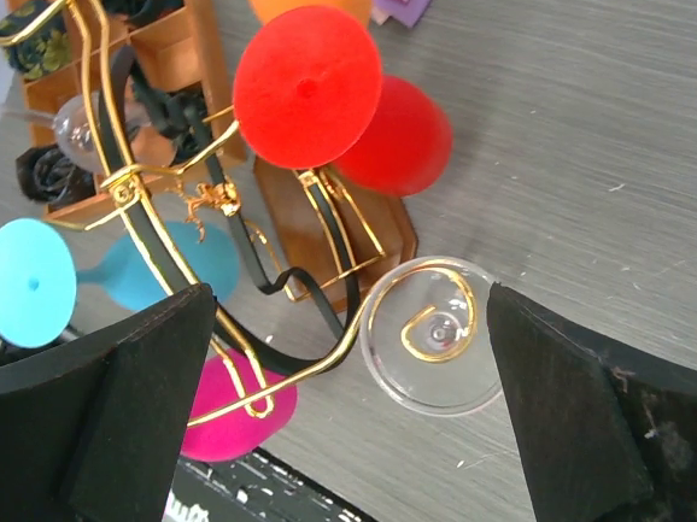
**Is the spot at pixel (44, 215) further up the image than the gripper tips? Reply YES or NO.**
YES

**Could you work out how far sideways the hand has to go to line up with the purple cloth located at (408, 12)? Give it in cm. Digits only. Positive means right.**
5.4

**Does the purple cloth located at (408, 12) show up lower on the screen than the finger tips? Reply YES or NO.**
NO

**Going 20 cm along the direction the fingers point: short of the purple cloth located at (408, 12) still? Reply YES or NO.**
YES

